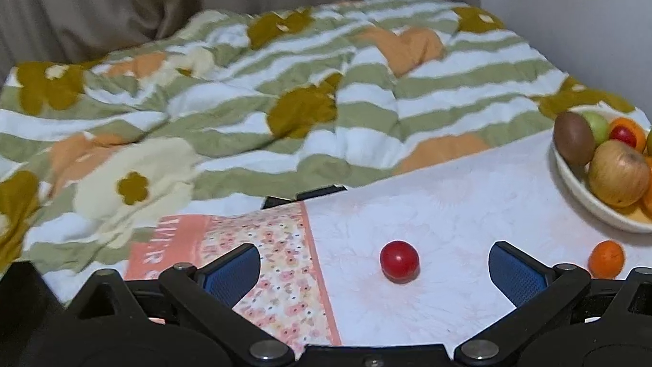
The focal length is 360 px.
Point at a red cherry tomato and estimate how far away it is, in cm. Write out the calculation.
Location: (398, 258)
Edge pixels: (395, 240), (403, 282)
Span in pixels = sqrt((403 - 395)^2 + (282 - 240)^2) = 43 px
Physical span ≈ 3.5 cm
Distance = focal length * physical span / span in pixels = 360 * 3.5 / 43 = 29.3 cm
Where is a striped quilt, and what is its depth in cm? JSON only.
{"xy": [230, 113], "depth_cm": 72.8}
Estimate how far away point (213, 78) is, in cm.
86.7
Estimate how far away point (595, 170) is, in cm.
31.9
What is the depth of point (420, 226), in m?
0.327
